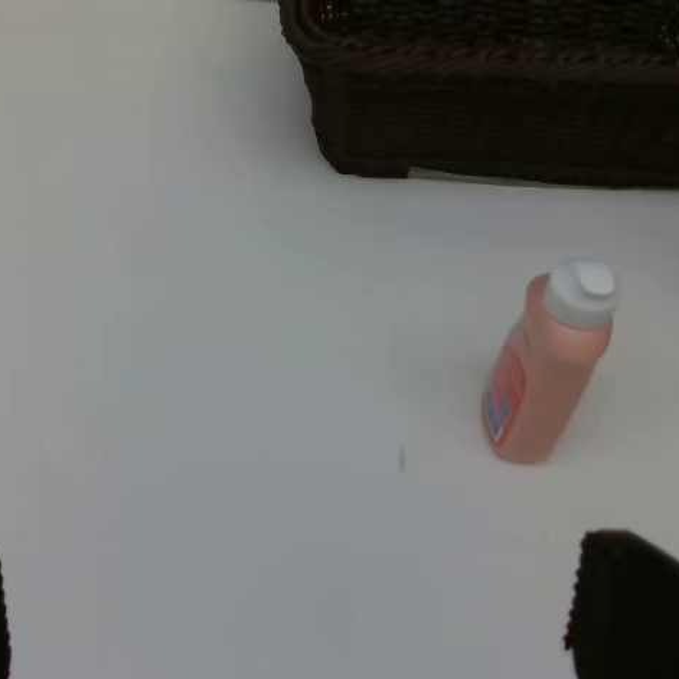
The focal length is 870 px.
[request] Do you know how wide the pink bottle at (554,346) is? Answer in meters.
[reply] It's about 0.038 m across.
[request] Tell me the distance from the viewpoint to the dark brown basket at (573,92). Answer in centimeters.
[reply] The camera is 45.7 cm from the dark brown basket at (573,92).
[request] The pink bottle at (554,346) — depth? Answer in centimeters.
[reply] Its depth is about 34.2 cm.
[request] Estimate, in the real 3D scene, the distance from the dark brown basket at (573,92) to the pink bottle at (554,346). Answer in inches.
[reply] It's about 7.1 in.
